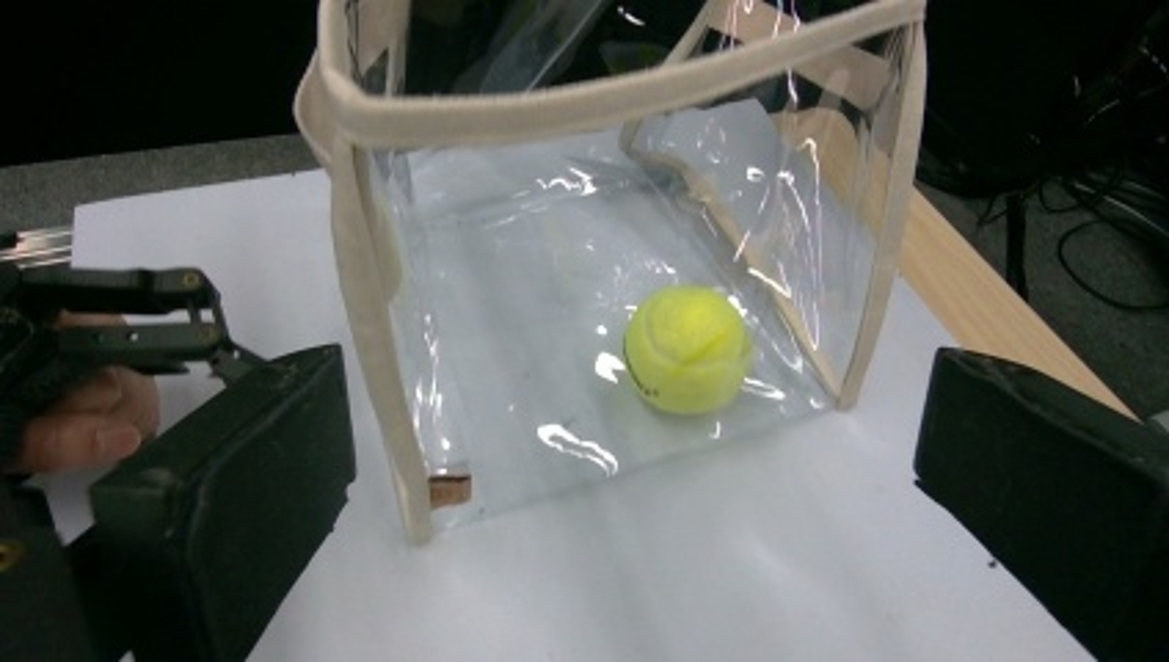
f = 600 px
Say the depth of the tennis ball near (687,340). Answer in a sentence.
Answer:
The tennis ball near (687,340) appears at a camera distance of 0.284 m.
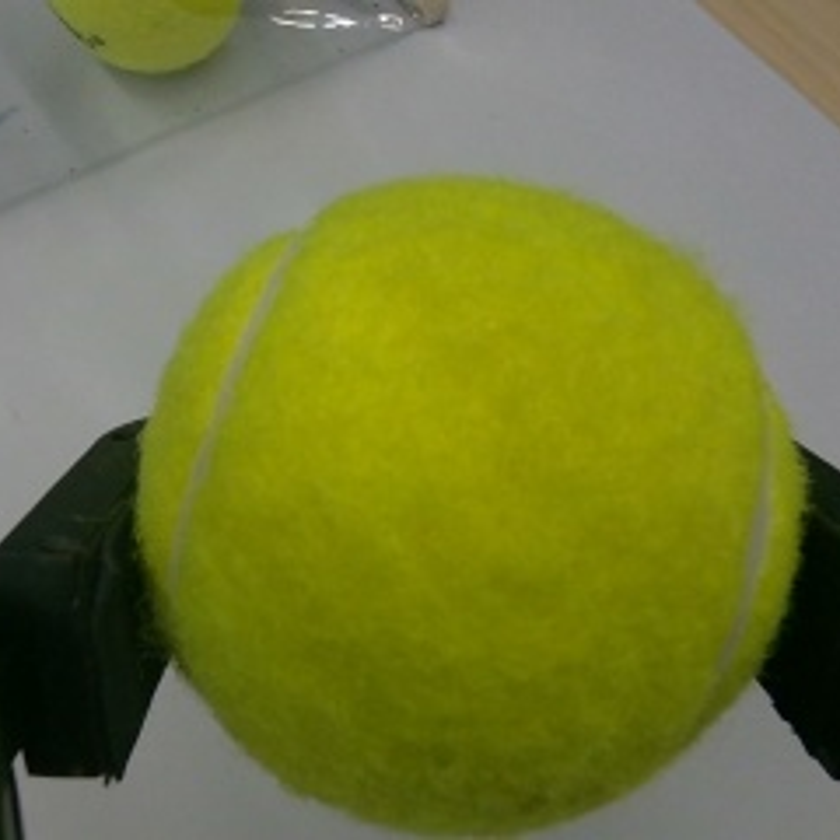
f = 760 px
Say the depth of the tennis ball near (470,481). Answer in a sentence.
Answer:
The tennis ball near (470,481) appears at a camera distance of 0.059 m.
